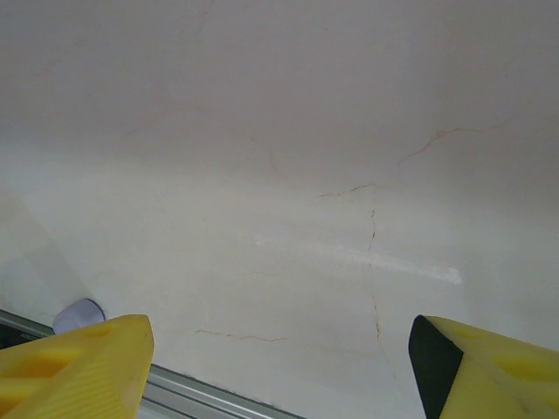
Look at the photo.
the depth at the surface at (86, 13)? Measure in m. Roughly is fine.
approximately 0.26 metres
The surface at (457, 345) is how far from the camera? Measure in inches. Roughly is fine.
approximately 3 inches
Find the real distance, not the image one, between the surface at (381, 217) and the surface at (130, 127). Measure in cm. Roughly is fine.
approximately 21 centimetres
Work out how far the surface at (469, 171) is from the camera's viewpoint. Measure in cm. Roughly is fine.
approximately 20 centimetres
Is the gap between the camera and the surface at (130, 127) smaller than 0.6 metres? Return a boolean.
true
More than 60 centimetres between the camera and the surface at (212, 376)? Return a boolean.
false
